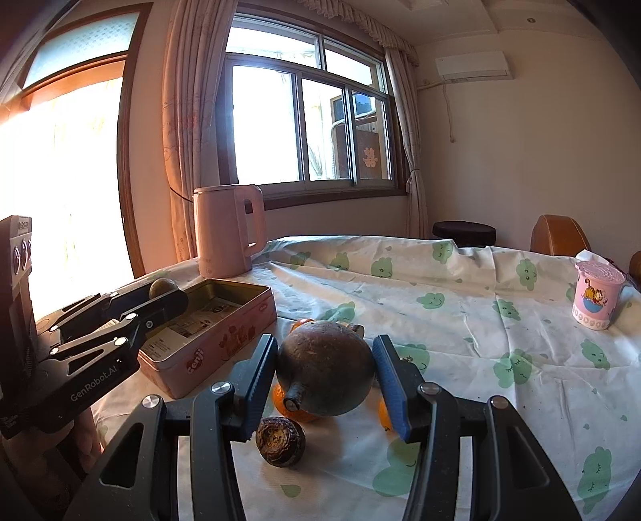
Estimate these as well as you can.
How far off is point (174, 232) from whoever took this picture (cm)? About 100.4 cm.
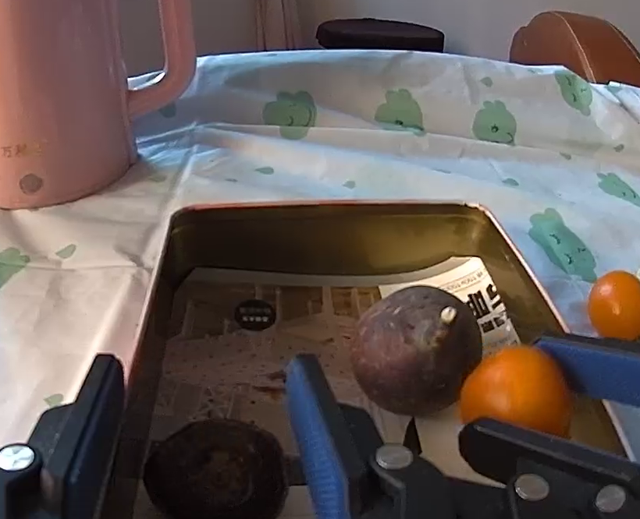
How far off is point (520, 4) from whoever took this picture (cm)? About 207.3 cm.
